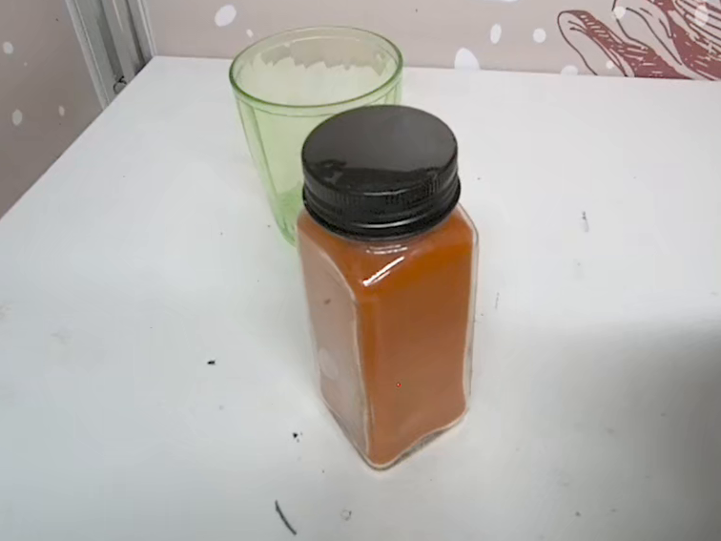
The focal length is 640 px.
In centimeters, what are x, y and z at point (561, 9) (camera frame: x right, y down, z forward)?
(14.2, -17.3, 43.6)

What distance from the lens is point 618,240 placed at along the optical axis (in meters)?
0.30

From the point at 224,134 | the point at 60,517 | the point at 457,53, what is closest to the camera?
the point at 60,517

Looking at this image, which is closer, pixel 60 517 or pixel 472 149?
pixel 60 517

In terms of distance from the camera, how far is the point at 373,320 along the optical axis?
0.17 m

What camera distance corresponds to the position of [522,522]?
0.21m

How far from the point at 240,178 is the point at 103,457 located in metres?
0.17

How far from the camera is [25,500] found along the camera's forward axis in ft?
0.74

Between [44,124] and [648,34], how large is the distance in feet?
1.39

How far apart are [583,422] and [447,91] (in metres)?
0.25

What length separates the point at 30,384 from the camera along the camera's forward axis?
0.863 feet

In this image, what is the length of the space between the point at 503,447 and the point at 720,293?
0.12m

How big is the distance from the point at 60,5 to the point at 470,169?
12.34 inches

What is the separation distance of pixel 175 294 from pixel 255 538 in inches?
4.69

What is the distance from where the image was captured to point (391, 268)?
168 millimetres

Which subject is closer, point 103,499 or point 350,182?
point 350,182

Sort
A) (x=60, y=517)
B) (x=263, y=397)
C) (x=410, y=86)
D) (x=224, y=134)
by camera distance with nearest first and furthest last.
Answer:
1. (x=60, y=517)
2. (x=263, y=397)
3. (x=224, y=134)
4. (x=410, y=86)

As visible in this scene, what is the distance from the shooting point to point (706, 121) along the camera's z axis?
365 mm

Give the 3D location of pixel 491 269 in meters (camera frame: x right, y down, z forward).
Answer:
(0.060, -0.001, 0.290)

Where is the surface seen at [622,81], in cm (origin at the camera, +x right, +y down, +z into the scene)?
(17.3, -11.7, 40.7)

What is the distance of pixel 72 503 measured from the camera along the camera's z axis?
225 mm

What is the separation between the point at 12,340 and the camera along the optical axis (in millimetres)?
281

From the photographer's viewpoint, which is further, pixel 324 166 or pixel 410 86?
pixel 410 86
